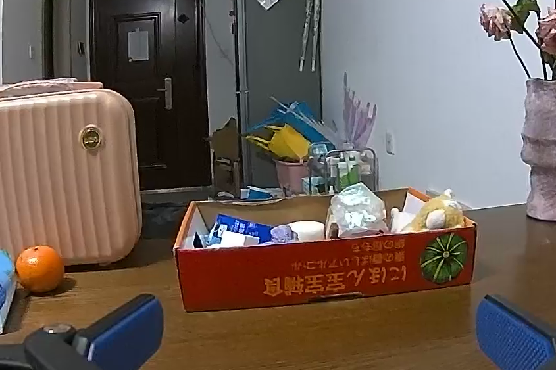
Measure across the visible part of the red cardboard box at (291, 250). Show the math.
Actual size ≈ 32.7 cm
Opposite edges: (175, 257), (475, 241)
Apparent size = sqrt((475 - 175)^2 + (257 - 241)^2) = 300 px
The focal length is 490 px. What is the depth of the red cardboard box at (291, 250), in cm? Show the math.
Depth = focal length * actual size / apparent size = 490 * 32.7 / 300 = 53.4 cm
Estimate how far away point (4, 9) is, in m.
2.31
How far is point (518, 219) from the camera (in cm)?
80.7
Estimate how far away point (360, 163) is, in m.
2.29
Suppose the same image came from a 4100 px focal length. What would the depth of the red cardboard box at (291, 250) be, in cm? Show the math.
Depth = focal length * actual size / apparent size = 4100 * 32.7 / 300 = 446.9 cm
